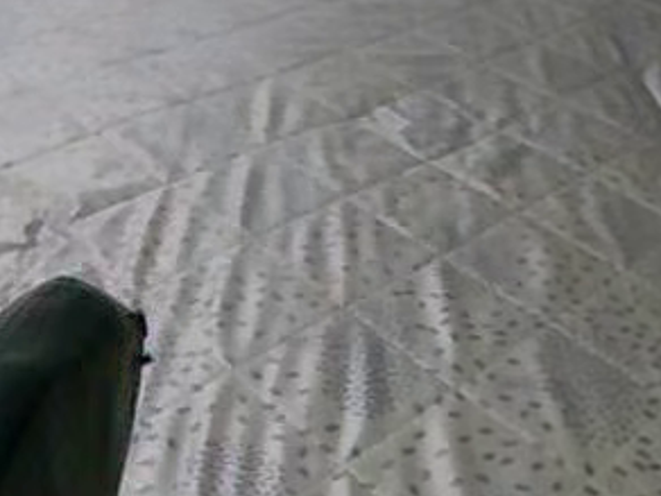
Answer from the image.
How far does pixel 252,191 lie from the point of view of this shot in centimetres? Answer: 70.3
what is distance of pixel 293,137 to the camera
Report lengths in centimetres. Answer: 76.6
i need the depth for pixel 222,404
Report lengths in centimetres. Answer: 53.6
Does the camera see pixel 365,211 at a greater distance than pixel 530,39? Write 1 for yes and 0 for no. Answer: 0
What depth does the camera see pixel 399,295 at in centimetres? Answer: 62.2
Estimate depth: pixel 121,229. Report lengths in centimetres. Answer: 65.9
